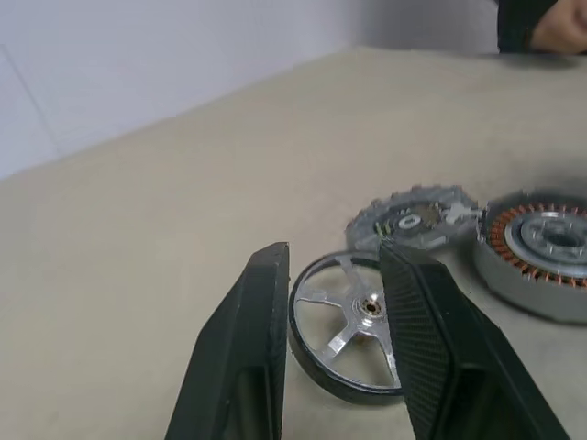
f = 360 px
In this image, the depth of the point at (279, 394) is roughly 0.07 metres.
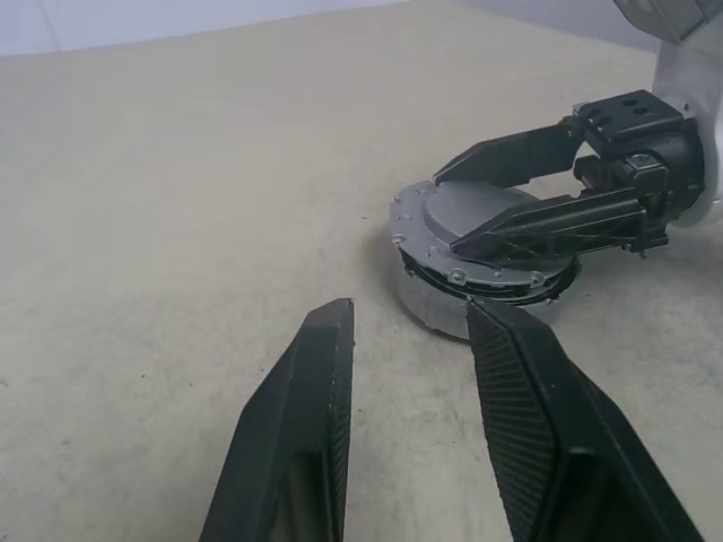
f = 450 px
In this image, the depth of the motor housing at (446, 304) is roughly 0.19 metres.
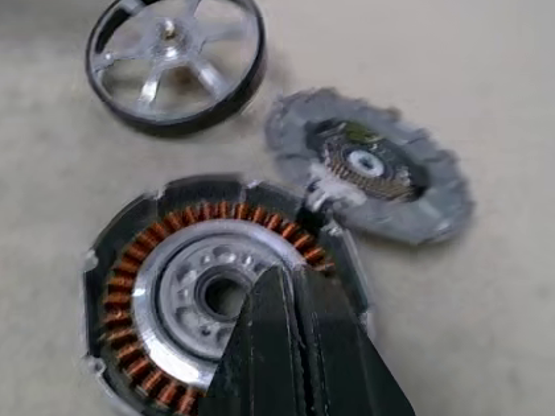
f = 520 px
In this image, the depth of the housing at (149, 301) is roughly 0.14 metres.
